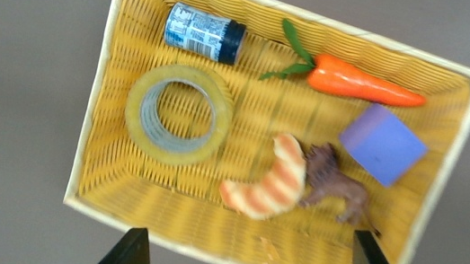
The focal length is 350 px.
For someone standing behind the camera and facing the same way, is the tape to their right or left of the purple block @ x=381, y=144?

left

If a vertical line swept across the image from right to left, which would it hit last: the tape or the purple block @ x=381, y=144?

the tape

